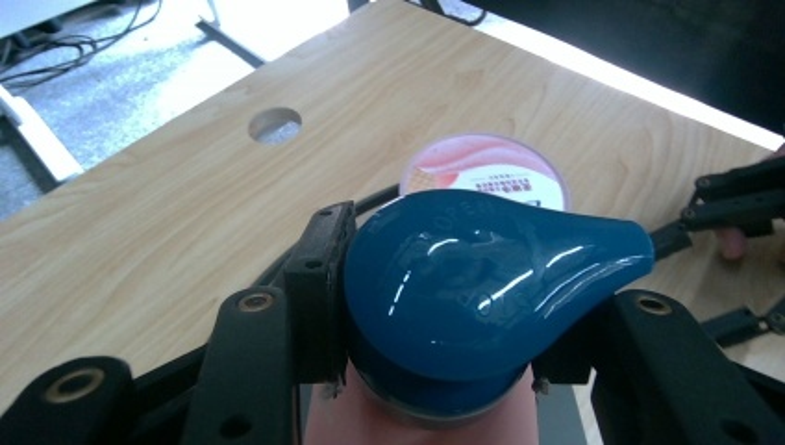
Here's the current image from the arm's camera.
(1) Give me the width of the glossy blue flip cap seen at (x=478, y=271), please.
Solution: approx. 5.0 cm
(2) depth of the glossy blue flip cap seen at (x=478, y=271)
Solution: approx. 7.3 cm
